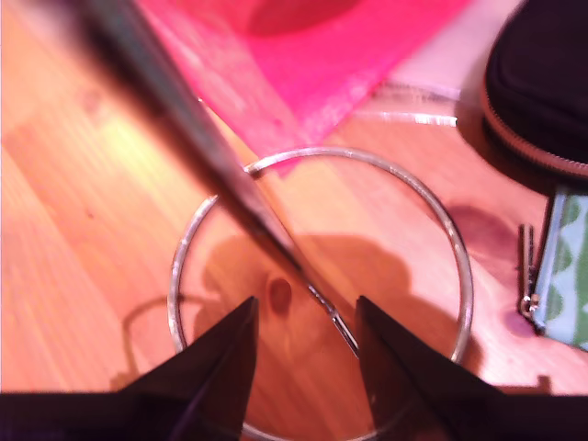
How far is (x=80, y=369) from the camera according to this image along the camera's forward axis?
0.20 m

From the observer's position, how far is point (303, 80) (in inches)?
8.72

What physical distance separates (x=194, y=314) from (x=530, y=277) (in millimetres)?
149

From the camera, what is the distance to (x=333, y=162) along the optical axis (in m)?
0.21

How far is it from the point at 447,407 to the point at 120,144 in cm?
21.5

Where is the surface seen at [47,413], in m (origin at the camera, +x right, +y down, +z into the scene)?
(-0.033, 0.025, 0.054)

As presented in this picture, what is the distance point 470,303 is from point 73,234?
0.644 feet

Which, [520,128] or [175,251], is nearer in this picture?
[520,128]

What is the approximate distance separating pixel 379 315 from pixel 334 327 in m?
0.07

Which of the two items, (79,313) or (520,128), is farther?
(79,313)

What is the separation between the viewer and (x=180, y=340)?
19.2 centimetres

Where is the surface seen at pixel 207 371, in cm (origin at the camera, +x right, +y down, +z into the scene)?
(-1.9, 3.1, 8.6)

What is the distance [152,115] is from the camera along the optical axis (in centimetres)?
23.2

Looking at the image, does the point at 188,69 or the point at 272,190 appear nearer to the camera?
the point at 272,190

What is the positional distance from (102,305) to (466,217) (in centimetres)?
17.8

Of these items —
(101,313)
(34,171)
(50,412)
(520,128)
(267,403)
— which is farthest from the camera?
(34,171)

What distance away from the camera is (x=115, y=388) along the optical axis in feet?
0.63

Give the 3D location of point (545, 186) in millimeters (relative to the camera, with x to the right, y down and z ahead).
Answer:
(111, -17, 189)

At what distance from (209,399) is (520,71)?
15.2cm

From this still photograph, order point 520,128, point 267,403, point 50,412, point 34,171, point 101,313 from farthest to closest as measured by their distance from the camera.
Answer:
point 34,171, point 101,313, point 267,403, point 520,128, point 50,412

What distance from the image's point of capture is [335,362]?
0.18 m

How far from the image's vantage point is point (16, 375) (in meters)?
0.20

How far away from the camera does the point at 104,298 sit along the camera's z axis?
205 mm
